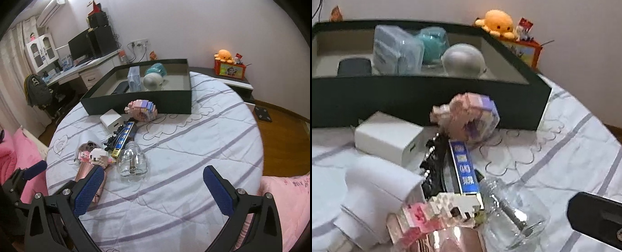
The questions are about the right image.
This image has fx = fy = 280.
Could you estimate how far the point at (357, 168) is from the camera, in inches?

Somewhere near 6.3 in.

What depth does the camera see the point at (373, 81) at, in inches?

Depth: 9.3 in.

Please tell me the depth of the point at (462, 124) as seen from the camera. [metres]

0.255 m from the camera.

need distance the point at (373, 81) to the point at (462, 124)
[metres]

0.088 m

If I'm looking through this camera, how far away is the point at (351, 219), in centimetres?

Somewhere near 14.4 cm.

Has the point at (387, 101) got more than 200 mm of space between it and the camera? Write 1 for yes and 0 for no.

1

